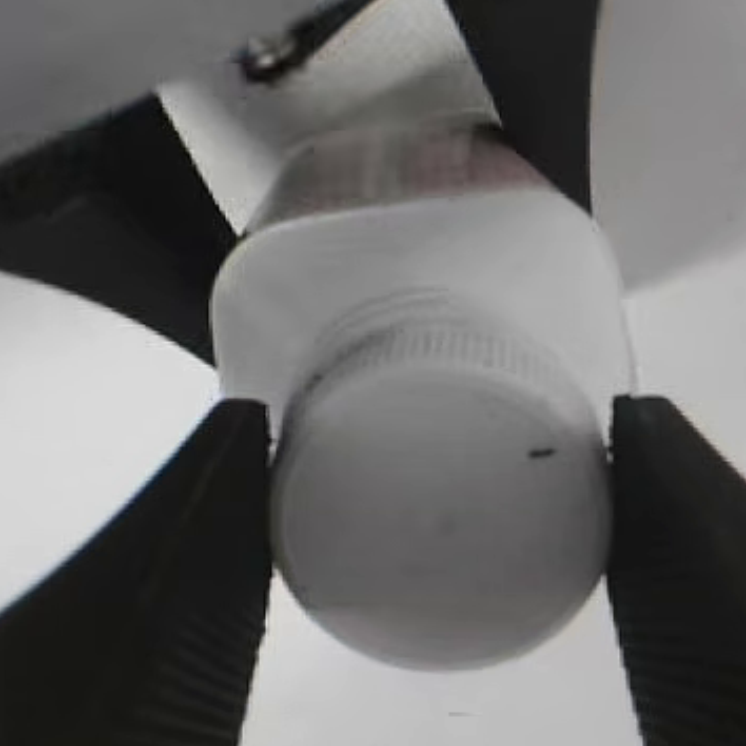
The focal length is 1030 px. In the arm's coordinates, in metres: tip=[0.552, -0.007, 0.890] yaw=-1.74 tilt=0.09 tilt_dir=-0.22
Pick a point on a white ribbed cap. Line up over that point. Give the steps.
White ribbed cap: pixel (439, 519)
Where the gripper would land: (444, 478)
Error right in the image ≈ -0.001 m
Error up in the image ≈ 0.003 m
Image right, in the arm's axes = (cos(yaw), sin(yaw)) = (cos(-1.74), sin(-1.74)) = (-0.168, -0.986)
Image up, in the arm's axes = (-sin(yaw), cos(yaw)) = (0.986, -0.168)
Move = error right * image right + error up * image up = -0.001 * (-0.168, -0.986) + 0.003 * (0.986, -0.168) = (0.003, 0.000) m
Goal = tip + move = (0.552, -0.007) + (0.003, 0.000) = (0.555, -0.007) m
Length of the move = sqrt(0.003^2 + 0.000^2) = 0.003 m
Lined up before moving (within 0.02 m)? 0.003 < 0.02, so yes
